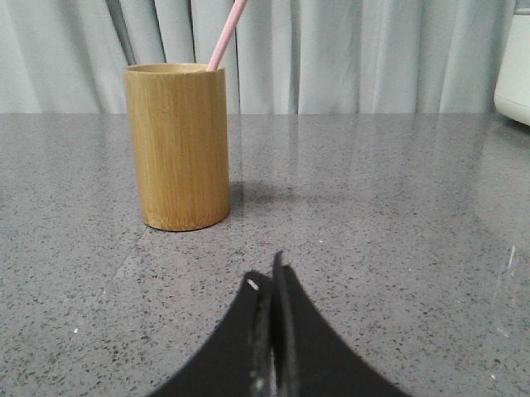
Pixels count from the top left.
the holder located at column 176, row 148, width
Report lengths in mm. 77 mm
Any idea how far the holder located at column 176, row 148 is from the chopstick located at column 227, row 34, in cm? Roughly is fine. 9 cm
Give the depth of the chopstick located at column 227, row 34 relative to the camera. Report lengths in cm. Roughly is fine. 31 cm
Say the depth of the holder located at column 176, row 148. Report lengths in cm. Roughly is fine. 32 cm
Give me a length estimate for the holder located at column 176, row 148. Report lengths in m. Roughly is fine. 0.15 m
